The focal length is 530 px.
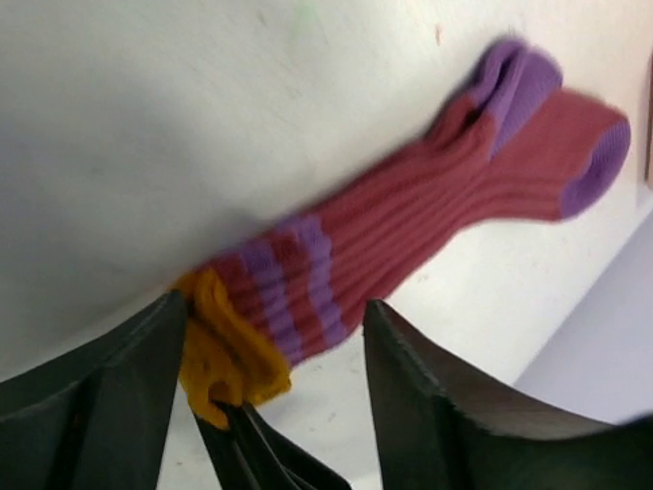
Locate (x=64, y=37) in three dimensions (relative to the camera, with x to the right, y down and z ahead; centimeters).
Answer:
(-5.2, -4.1, 10.1)

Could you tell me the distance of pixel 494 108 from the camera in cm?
20.8

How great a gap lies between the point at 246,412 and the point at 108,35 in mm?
121

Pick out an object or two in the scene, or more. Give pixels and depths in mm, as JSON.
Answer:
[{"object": "cuff", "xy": [222, 349], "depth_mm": 166}, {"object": "sock", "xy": [431, 221], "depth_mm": 230}]

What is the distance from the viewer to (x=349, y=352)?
285 millimetres

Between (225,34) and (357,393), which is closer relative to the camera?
(225,34)

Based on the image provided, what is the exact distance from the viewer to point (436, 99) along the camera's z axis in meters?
0.205

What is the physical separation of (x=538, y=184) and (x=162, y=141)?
0.218 meters

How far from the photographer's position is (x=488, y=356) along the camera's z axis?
514 mm

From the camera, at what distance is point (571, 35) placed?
25.2 cm

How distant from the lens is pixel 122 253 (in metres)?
0.142

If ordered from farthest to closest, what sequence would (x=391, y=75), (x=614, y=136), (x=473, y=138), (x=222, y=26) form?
1. (x=614, y=136)
2. (x=473, y=138)
3. (x=391, y=75)
4. (x=222, y=26)

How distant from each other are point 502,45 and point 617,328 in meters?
0.609

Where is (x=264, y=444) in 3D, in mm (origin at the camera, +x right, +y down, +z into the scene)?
(-20, 64, 169)

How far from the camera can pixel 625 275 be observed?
2.336 ft

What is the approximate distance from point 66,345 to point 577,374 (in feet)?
2.325

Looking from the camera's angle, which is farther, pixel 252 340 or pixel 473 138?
pixel 473 138

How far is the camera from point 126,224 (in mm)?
138
